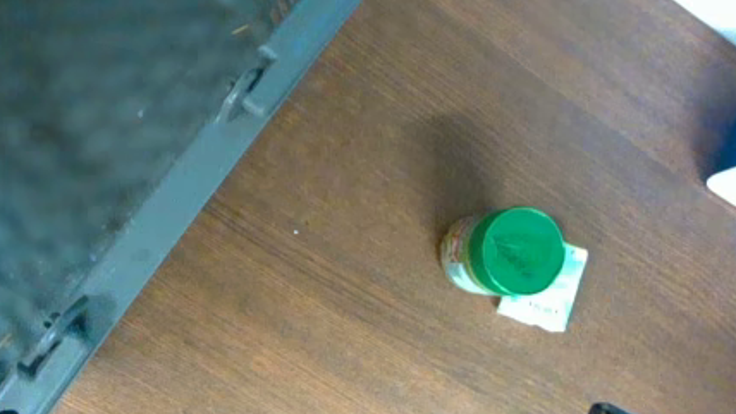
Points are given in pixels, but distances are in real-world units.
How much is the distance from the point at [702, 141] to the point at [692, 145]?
1.2 centimeters

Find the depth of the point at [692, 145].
57.4 centimeters

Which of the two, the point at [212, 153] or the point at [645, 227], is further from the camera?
the point at [645, 227]

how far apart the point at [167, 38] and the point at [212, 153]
28.7 centimeters

